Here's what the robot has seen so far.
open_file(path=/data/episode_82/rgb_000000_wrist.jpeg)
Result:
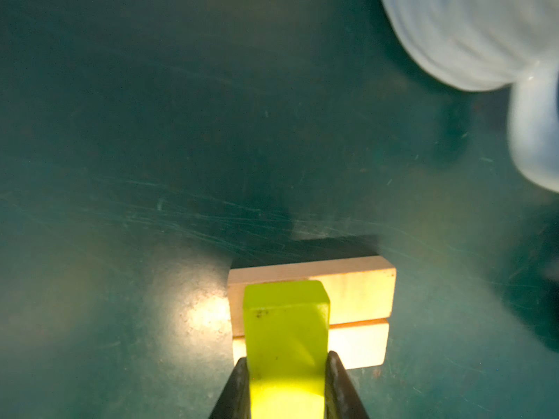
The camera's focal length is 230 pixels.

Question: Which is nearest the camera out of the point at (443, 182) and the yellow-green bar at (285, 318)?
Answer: the yellow-green bar at (285, 318)

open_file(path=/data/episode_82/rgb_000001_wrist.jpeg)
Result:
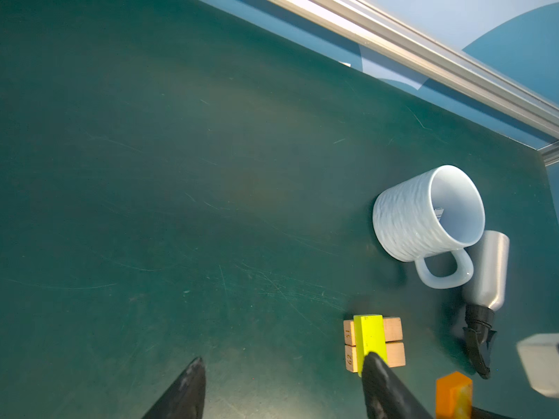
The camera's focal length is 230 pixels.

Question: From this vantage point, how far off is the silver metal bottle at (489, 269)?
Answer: around 320 millimeters

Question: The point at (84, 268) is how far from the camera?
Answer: around 204 millimeters

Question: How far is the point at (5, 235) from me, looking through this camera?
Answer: around 195 millimeters

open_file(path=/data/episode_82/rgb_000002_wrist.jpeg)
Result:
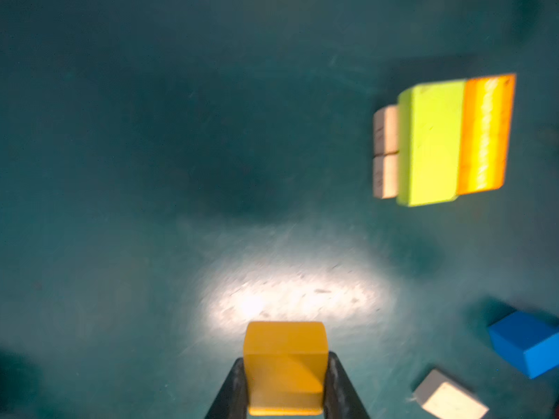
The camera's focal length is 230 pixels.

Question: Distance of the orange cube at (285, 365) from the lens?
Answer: around 78 millimeters

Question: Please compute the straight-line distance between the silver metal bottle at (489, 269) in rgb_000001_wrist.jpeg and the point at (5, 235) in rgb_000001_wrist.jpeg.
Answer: around 539 millimeters

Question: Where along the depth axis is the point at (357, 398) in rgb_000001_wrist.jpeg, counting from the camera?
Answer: around 247 millimeters

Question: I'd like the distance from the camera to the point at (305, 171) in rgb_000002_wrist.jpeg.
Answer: around 158 millimeters

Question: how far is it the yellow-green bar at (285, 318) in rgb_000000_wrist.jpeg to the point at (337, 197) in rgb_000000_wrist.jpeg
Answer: around 56 millimeters

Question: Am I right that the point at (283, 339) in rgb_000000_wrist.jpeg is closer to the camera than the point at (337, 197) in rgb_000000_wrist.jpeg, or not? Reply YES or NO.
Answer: YES

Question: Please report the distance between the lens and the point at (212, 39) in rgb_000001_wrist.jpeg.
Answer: around 320 millimeters

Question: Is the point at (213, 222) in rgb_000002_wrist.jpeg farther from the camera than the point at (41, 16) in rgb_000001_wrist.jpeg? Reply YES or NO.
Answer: NO

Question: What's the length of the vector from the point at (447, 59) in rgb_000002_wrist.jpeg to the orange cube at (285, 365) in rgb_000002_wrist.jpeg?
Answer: around 191 millimeters

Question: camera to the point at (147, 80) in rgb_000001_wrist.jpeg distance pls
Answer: around 275 millimeters

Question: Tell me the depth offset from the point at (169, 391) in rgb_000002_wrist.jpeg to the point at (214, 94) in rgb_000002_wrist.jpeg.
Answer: around -28 millimeters

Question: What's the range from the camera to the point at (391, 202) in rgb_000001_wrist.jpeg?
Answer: around 294 millimeters

